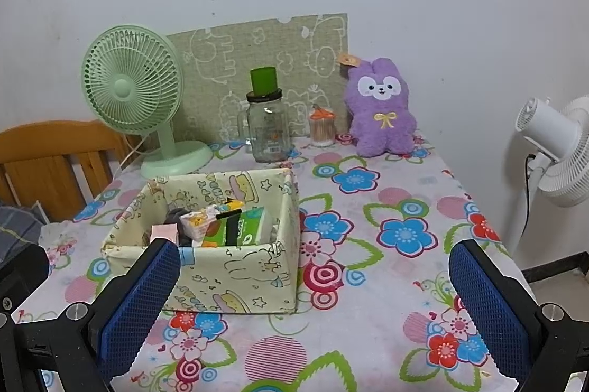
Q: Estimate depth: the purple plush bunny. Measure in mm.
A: 647 millimetres
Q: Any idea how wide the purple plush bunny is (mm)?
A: 120 millimetres
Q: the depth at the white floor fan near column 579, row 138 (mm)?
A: 570 millimetres
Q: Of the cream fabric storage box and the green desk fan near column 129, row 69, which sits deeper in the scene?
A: the green desk fan
